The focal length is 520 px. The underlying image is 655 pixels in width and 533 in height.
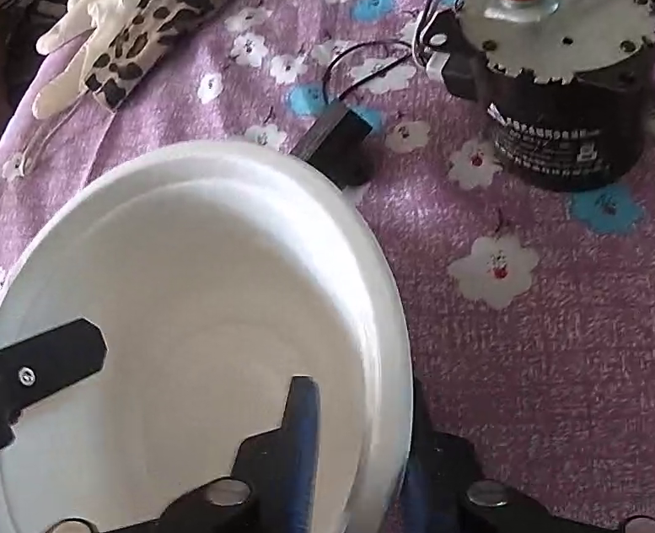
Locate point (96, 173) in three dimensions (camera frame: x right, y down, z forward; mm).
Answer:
(-124, -49, 255)

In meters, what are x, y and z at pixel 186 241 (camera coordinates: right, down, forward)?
(-0.045, -0.008, 0.163)

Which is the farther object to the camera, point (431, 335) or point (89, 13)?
point (89, 13)

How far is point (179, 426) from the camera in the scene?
164 millimetres

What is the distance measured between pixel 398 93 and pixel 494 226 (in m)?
0.07

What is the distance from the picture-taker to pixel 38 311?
16.1cm

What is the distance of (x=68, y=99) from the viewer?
29.2 centimetres

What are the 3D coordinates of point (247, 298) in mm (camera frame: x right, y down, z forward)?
(-25, 10, 162)

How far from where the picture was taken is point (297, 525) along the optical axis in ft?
0.24

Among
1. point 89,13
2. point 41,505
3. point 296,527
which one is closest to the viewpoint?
point 296,527

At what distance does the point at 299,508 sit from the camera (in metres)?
0.08

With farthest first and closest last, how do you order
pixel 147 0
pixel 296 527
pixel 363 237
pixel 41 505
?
1. pixel 147 0
2. pixel 41 505
3. pixel 363 237
4. pixel 296 527

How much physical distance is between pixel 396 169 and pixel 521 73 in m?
0.07

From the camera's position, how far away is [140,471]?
0.16 m

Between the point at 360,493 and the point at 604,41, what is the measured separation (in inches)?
4.61

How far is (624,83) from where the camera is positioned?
0.11 meters

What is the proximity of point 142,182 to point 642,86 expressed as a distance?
0.15 m

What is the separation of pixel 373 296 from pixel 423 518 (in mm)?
46

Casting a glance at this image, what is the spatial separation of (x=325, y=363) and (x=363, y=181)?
70 mm

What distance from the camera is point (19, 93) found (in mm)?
1012

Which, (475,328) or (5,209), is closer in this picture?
(475,328)

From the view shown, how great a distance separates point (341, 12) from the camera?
0.23 m

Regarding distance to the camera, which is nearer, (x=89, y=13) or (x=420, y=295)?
(x=420, y=295)
